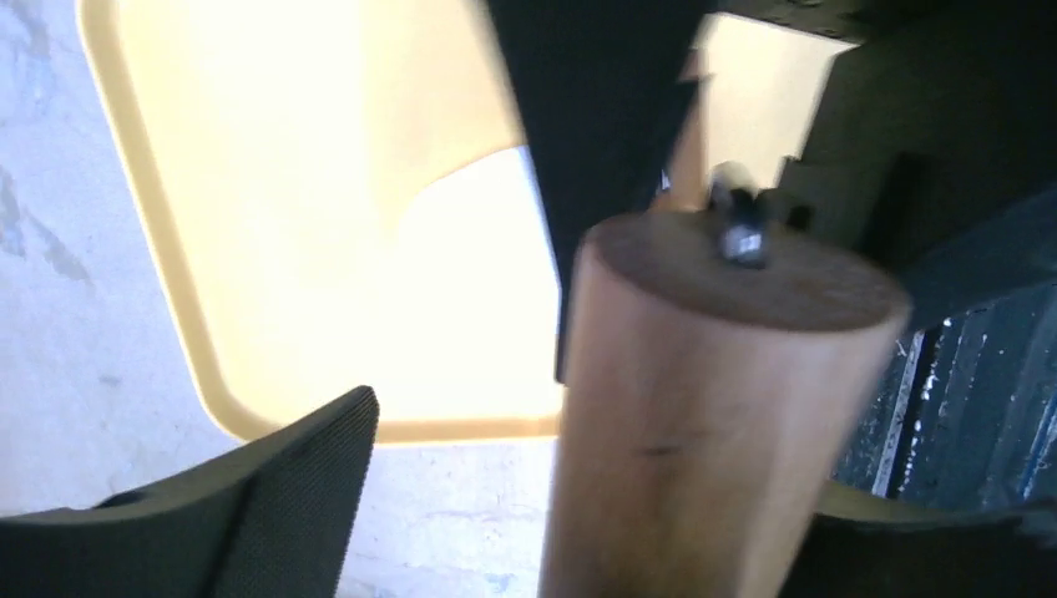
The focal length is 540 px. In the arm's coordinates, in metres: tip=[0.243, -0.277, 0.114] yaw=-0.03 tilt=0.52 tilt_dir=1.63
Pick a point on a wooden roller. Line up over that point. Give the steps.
Wooden roller: at (728, 355)
Spot straight below the gripper: (529, 285)
Error right in the image ≈ 0.028 m
Error up in the image ≈ 0.052 m, ignoring height (the point only appears below the landing spot because of the viewpoint)
Image right, in the arm's axes = (cos(yaw), sin(yaw)) = (cos(-0.03), sin(-0.03)) = (1.000, -0.030)
Image up, in the arm's axes = (-sin(yaw), cos(yaw)) = (0.030, 1.000)
Move = error right * image right + error up * image up = 0.028 * (1.000, -0.030) + 0.052 * (0.030, 1.000) = (0.030, 0.051) m
New position = tip + move = (0.243, -0.277) + (0.030, 0.051) = (0.273, -0.226) m
Distance to move = sqrt(0.030^2 + 0.051^2) = 0.059 m
Already lined up (within 0.02 m)? 0.059 >= 0.02, so no
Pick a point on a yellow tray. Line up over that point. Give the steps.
Yellow tray: at (296, 115)
Spot straight below the gripper: (529, 285)
Error right in the image ≈ -0.096 m
Error up in the image ≈ 0.073 m
Image right, in the arm's axes = (cos(yaw), sin(yaw)) = (cos(-0.03), sin(-0.03)) = (1.000, -0.030)
Image up, in the arm's axes = (-sin(yaw), cos(yaw)) = (0.030, 1.000)
Move = error right * image right + error up * image up = -0.096 * (1.000, -0.030) + 0.073 * (0.030, 1.000) = (-0.094, 0.076) m
New position = tip + move = (0.243, -0.277) + (-0.094, 0.076) = (0.149, -0.201) m
Distance to move = sqrt((-0.094)^2 + 0.076^2) = 0.121 m
Already lined up (within 0.02 m)? 0.121 >= 0.02, so no
